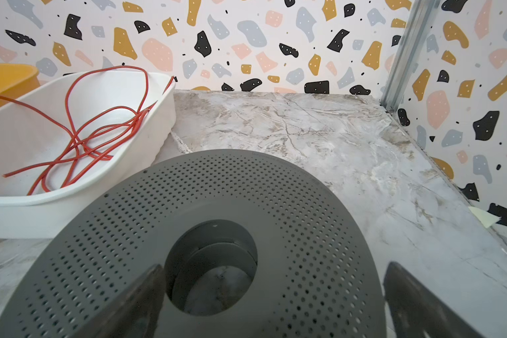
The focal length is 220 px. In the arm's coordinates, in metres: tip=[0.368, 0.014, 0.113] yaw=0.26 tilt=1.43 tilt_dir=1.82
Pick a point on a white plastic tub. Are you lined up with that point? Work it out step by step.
White plastic tub: pixel (11, 139)
Going straight down, the gripper lands at: (267, 312)
Offset right in the picture ≈ -0.286 m
Offset up in the picture ≈ 0.161 m
Picture right, in the arm's axes = (cos(yaw), sin(yaw)) = (cos(0.26), sin(0.26)) = (0.966, 0.257)
Picture up, in the arm's axes = (-sin(yaw), cos(yaw)) = (-0.257, 0.966)
Move = offset right × picture right + offset up × picture up = -0.286 × (0.966, 0.257) + 0.161 × (-0.257, 0.966) = (-0.318, 0.082) m
Goal = tip + move = (0.368, 0.014) + (-0.318, 0.082) = (0.050, 0.096) m
Distance to move = √((-0.318)² + 0.082²) = 0.328 m
Lined up (within 0.02 m)? 0.328 ≥ 0.02, so no
